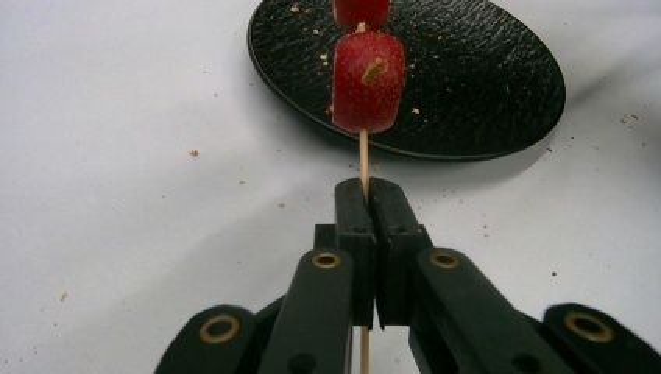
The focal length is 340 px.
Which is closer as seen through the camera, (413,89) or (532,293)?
(532,293)

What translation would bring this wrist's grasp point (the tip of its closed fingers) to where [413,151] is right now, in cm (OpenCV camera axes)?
(3.1, -2.5, 5.1)

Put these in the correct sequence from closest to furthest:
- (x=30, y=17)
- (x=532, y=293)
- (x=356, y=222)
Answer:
(x=356, y=222) → (x=532, y=293) → (x=30, y=17)

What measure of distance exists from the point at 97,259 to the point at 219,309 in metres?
0.11

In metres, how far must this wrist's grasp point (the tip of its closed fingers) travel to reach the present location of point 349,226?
0.03

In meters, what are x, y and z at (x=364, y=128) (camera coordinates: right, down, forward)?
(0.011, -0.019, 0.108)

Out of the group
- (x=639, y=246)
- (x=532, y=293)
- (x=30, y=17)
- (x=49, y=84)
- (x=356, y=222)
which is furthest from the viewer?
(x=30, y=17)

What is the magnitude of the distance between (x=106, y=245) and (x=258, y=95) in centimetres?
11.7

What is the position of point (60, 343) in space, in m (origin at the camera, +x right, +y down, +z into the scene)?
(-0.099, 0.057, 0.122)

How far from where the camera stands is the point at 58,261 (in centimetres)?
13.9

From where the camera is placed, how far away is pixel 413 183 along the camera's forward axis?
183mm

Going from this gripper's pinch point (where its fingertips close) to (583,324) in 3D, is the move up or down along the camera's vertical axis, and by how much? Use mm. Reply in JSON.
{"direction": "down", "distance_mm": 16}

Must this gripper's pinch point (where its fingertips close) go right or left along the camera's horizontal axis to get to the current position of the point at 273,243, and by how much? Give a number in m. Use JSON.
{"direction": "left", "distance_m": 0.036}

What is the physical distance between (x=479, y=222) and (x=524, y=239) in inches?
0.92

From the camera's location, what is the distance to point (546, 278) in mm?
158

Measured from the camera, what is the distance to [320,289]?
0.06 metres

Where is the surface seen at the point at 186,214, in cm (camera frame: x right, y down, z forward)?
(-6.8, 1.3, 15.8)

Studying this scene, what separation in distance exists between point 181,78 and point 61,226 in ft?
0.36

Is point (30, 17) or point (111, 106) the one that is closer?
point (111, 106)

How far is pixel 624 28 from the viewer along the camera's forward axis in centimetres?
32.0

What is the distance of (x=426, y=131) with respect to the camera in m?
0.19

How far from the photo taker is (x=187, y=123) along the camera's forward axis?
0.19 meters

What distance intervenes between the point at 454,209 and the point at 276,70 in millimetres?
125

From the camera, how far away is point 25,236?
14.4cm

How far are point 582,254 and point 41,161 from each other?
10.76 inches

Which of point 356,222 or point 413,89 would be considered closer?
point 356,222

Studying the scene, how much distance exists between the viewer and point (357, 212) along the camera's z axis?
0.09 m
